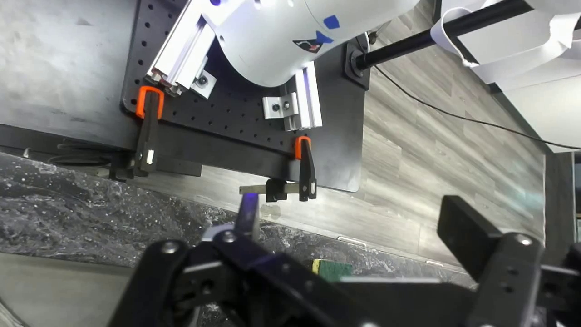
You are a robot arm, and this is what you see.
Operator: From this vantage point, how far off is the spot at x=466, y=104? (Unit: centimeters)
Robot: About 327.5 cm
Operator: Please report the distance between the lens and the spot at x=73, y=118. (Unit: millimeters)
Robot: About 364 mm
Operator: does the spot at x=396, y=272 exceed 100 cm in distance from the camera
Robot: No
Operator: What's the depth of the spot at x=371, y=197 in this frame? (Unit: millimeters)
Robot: About 2205 mm
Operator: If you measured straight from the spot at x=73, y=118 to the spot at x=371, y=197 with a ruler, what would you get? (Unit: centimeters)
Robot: About 201.6 cm
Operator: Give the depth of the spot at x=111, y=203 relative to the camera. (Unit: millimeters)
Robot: About 357 mm
